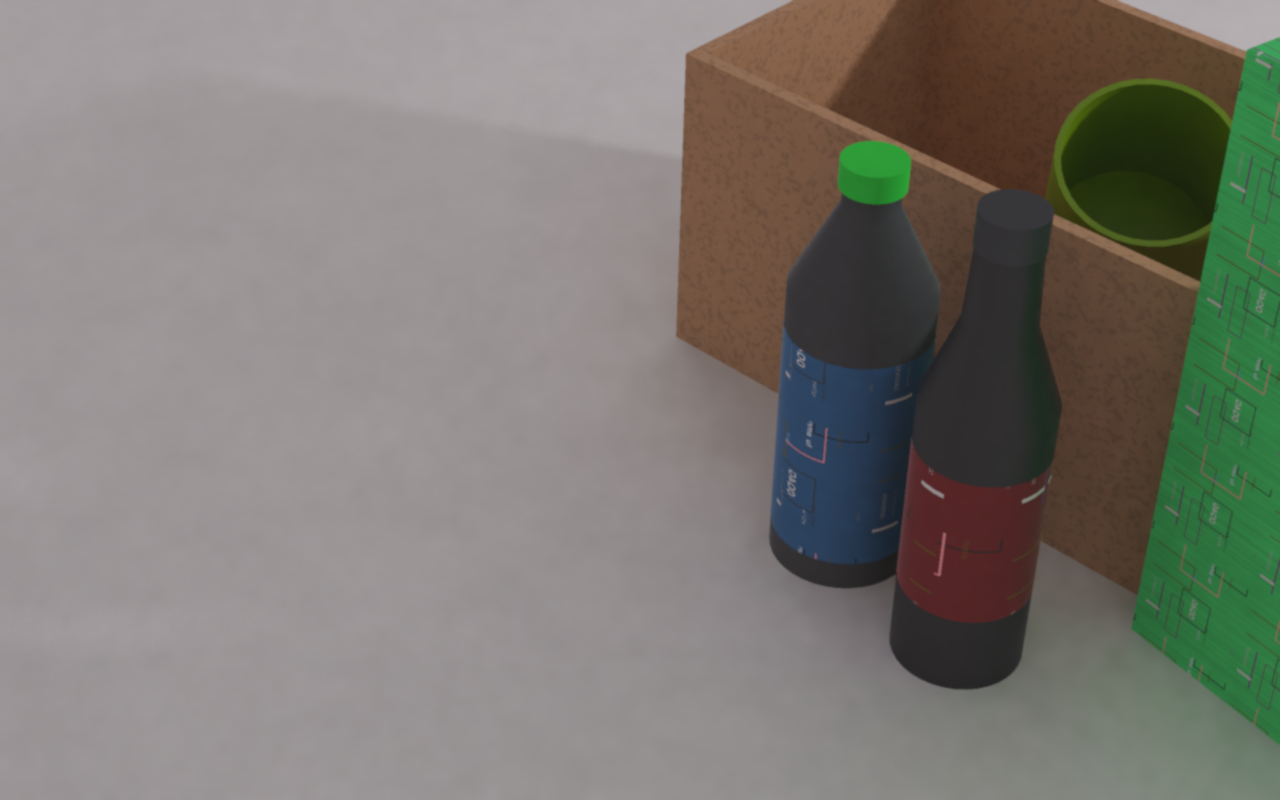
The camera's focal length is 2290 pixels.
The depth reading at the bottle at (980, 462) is 935mm.
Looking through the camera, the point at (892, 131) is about 1280mm away.
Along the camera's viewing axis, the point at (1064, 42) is 1200mm out.
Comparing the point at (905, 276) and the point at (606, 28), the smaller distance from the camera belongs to the point at (905, 276).
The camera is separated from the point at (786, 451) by 1038mm.
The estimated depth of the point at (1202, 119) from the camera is 1071mm.
